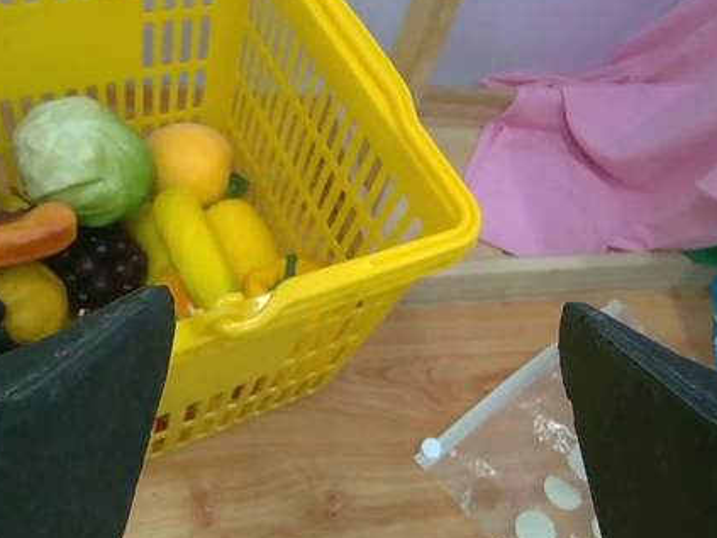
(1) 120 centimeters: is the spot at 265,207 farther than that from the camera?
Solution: No.
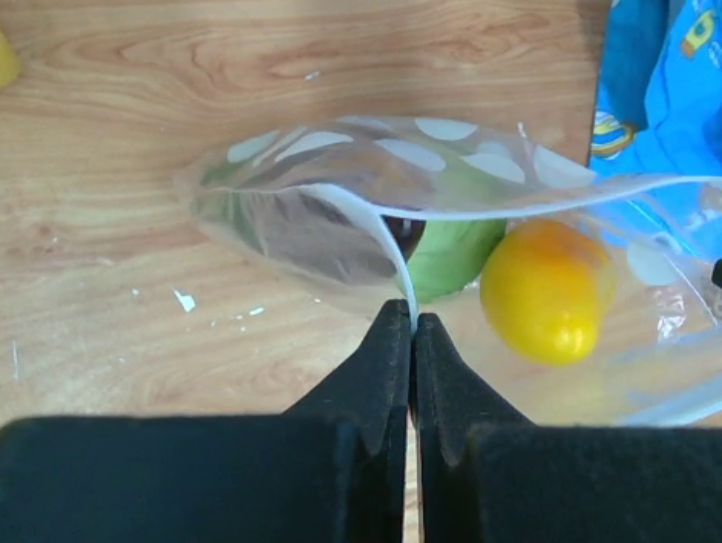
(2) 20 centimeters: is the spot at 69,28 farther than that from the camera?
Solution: Yes.
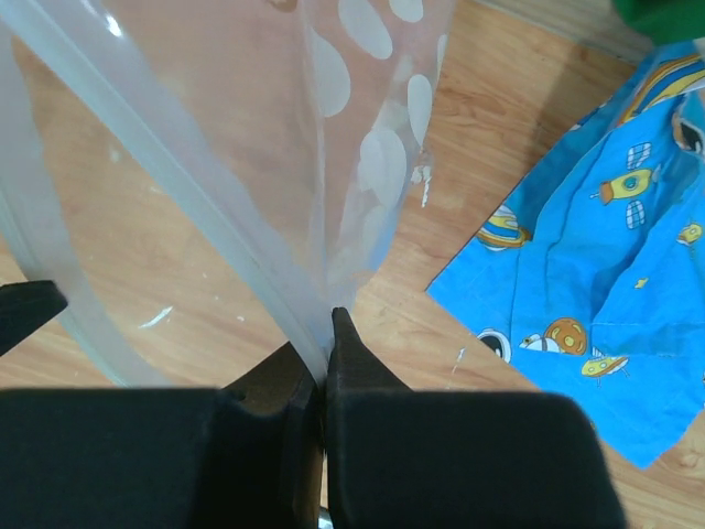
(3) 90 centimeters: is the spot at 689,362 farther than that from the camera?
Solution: No.
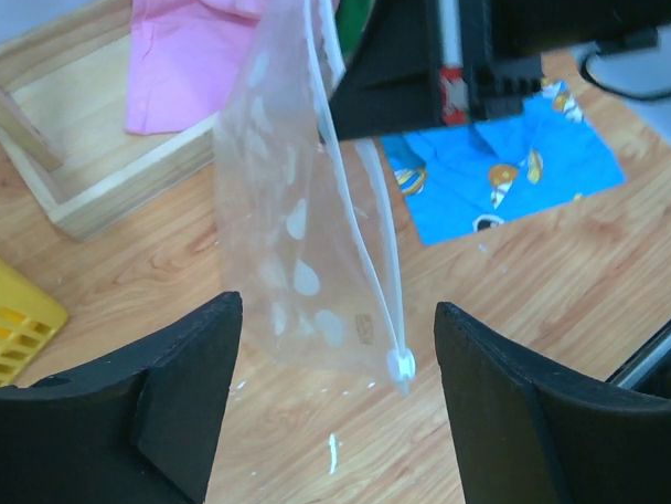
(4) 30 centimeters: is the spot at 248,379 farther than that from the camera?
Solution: Yes.
